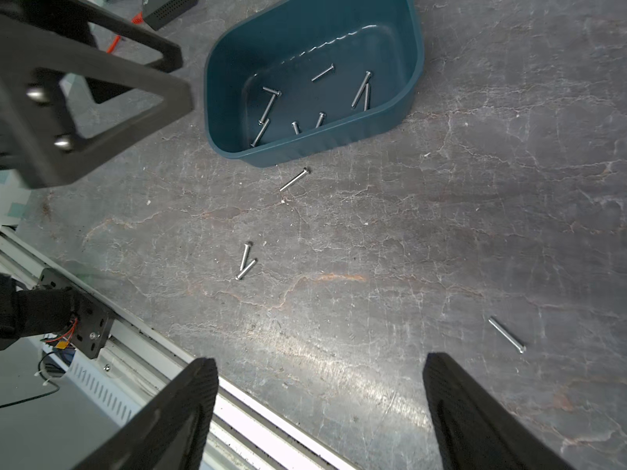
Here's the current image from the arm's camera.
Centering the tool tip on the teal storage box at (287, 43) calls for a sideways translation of 5 cm left.
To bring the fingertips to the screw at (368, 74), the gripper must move 5 cm right, 10 cm up and 29 cm forward.
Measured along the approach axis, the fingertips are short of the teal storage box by 34 cm.
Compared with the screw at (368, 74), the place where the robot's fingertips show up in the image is lower.
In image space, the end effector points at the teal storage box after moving up.
